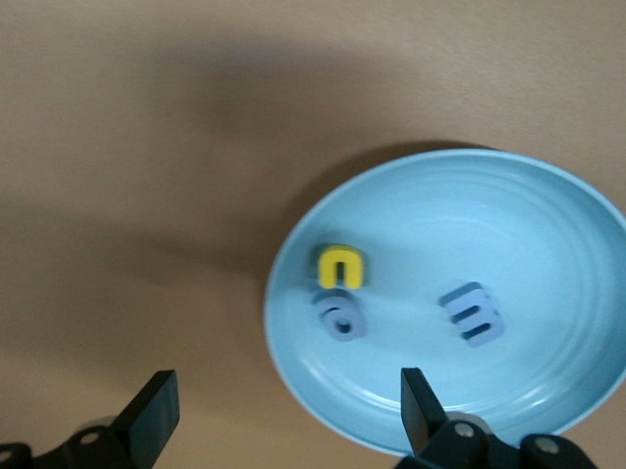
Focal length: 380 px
To have my jaws aim straight at the blue plate at (437, 222), which way in my camera view: up or down?
=> up
How far should the end effector advance along its axis to be level with the blue plate at (437, 222)? Answer in cm. Number only.
=> 4.5
Camera view: the blue plate at (437, 222) left or right of the gripper?
=> right
